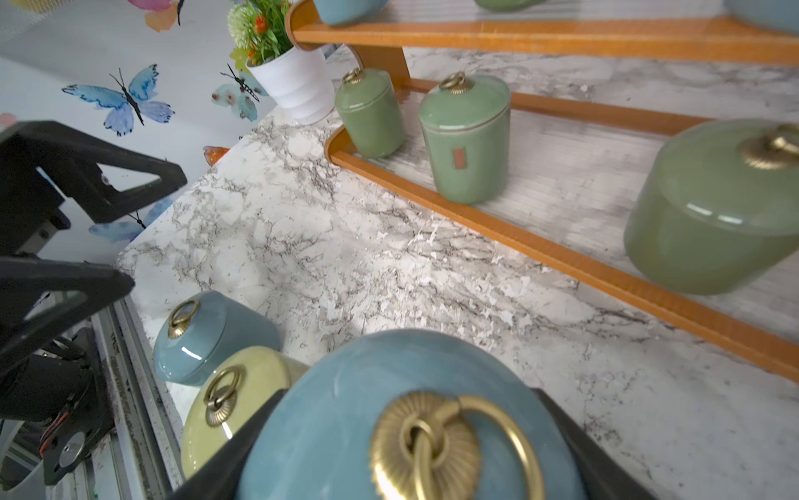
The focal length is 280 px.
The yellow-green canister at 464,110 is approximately 74 mm in width.
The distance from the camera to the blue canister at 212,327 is 234 mm.
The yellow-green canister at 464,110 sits 224 mm from the camera.
